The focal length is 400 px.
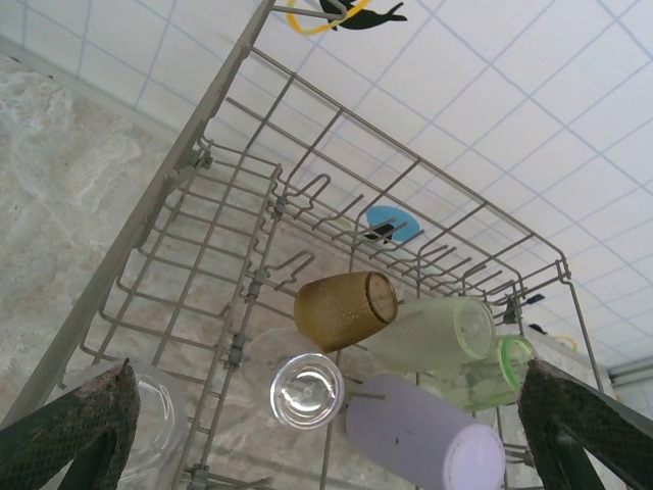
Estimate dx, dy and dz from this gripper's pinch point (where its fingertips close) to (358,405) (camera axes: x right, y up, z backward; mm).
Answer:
(31, -120, -288)

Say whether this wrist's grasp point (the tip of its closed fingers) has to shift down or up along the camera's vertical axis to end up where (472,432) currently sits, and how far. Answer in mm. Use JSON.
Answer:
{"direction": "down", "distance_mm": 105}

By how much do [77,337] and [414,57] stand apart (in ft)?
1.332

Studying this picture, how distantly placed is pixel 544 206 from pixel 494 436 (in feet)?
1.157

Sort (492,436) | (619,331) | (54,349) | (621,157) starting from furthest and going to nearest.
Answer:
(619,331) > (621,157) > (492,436) > (54,349)

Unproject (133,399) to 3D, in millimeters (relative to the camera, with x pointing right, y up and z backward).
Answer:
(-45, -36, -93)

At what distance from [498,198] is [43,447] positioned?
1.844ft

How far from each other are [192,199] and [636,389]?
91.6 centimetres

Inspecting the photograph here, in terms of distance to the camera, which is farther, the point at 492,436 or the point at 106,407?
the point at 492,436

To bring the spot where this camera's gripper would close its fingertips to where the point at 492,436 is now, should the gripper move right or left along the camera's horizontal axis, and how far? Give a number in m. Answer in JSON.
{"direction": "right", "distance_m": 0.126}

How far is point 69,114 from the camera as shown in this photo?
0.432 meters

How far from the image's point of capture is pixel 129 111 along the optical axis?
486 mm

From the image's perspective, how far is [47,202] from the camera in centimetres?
37.3

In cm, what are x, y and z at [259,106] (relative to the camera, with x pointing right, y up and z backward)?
(-7.9, 17.0, -48.3)

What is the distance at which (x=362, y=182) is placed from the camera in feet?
1.795

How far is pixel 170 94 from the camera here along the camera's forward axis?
0.486 metres

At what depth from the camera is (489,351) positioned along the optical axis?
37.4 centimetres

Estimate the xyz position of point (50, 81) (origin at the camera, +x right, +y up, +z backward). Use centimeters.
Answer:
(-30.5, 18.4, -43.9)

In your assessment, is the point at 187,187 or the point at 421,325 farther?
the point at 187,187

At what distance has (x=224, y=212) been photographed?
477mm

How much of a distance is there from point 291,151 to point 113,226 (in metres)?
0.235

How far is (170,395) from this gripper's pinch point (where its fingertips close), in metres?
0.166

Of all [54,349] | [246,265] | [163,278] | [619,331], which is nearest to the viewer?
[54,349]

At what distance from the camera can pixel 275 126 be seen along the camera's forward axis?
50.0 centimetres

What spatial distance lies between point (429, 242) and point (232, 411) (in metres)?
0.384

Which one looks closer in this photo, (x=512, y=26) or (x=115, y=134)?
(x=512, y=26)

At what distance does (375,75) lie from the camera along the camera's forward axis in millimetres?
436
